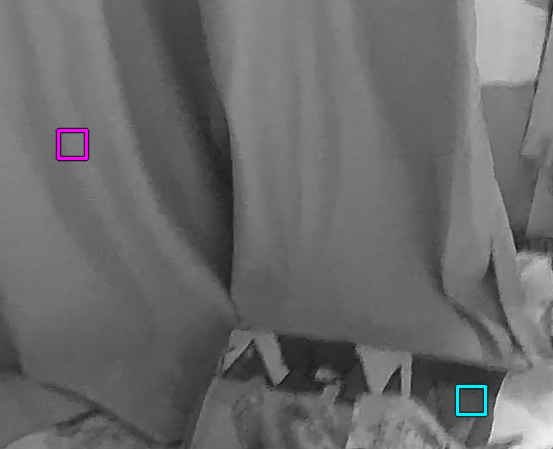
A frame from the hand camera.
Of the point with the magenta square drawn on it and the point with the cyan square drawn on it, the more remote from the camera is the point with the cyan square drawn on it.
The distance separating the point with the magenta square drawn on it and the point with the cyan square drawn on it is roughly 41.0 centimetres.
